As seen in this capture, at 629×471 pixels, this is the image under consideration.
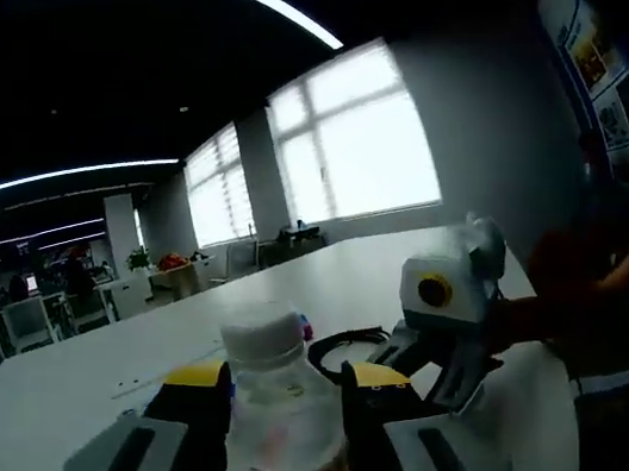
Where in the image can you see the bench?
[70, 387]

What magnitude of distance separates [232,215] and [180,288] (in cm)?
132.2

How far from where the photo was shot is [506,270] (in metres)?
0.506

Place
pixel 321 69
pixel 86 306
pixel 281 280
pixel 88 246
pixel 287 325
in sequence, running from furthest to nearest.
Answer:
1. pixel 88 246
2. pixel 321 69
3. pixel 86 306
4. pixel 281 280
5. pixel 287 325

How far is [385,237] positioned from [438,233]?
434mm

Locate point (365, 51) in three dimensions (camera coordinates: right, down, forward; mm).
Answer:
(571, -1924, 2096)

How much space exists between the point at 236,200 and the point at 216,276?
1.130 m

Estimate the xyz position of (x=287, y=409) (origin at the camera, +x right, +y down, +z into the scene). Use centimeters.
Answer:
(-1.0, 7.1, 8.5)

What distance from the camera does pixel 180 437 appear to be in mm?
43

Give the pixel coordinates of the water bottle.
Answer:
(276, 421)

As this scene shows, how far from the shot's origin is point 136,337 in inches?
20.97

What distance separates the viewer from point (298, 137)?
2.768m

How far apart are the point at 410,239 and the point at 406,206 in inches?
38.30

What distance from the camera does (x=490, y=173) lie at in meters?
1.683

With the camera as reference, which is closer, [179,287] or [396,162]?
[396,162]

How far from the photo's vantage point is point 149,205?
193.05 inches

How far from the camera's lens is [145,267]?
2.883 meters

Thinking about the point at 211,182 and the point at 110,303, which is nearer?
the point at 110,303

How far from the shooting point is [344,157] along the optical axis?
8.212 ft
